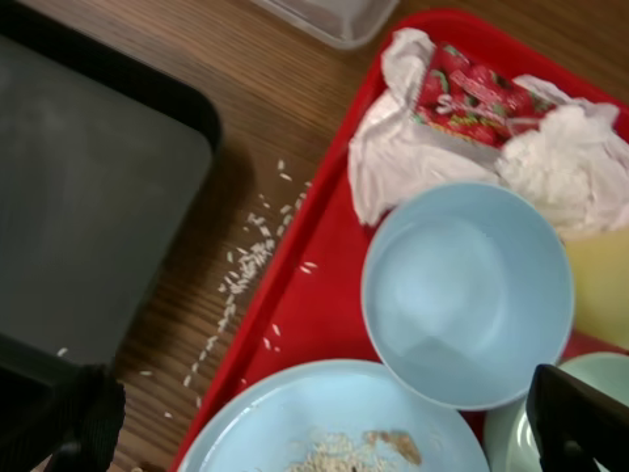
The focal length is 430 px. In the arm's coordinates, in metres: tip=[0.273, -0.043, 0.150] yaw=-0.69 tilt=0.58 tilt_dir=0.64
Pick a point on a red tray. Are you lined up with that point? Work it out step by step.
Red tray: pixel (303, 302)
Spot straight below the gripper: (281, 321)
Offset right in the picture ≈ 0.012 m
Offset up in the picture ≈ 0.012 m
Picture right, in the arm's axes = (cos(yaw), sin(yaw)) = (cos(-0.69), sin(-0.69)) = (0.771, -0.637)
Picture up, in the arm's axes = (-sin(yaw), cos(yaw)) = (0.637, 0.771)
Move = offset right × picture right + offset up × picture up = 0.012 × (0.771, -0.637) + 0.012 × (0.637, 0.771) = (0.017, 0.002) m
Goal = tip + move = (0.273, -0.043) + (0.017, 0.002) = (0.290, -0.041) m
Distance to move = √(0.017² + 0.002²) = 0.017 m
Lined up (within 0.02 m)? 0.017 < 0.02, so yes
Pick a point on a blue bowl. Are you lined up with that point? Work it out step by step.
Blue bowl: pixel (469, 299)
Spot straight below the gripper: (281, 321)
Offset right in the picture ≈ 0.118 m
Offset up in the picture ≈ 0.013 m
Picture right, in the arm's axes = (cos(yaw), sin(yaw)) = (cos(-0.69), sin(-0.69)) = (0.771, -0.637)
Picture up, in the arm's axes = (-sin(yaw), cos(yaw)) = (0.637, 0.771)
Move = offset right × picture right + offset up × picture up = 0.118 × (0.771, -0.637) + 0.013 × (0.637, 0.771) = (0.099, -0.065) m
Goal = tip + move = (0.273, -0.043) + (0.099, -0.065) = (0.372, -0.108) m
Distance to move = √(0.099² + (-0.065)²) = 0.118 m
Lined up (within 0.02 m)? 0.118 ≥ 0.02, so no
